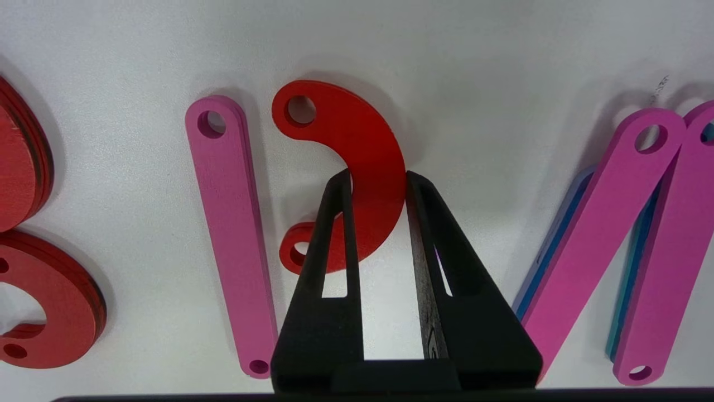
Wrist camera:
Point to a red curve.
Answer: (357, 168)
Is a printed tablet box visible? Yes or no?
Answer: No.
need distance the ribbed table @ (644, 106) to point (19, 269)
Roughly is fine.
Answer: I can't spot any ribbed table.
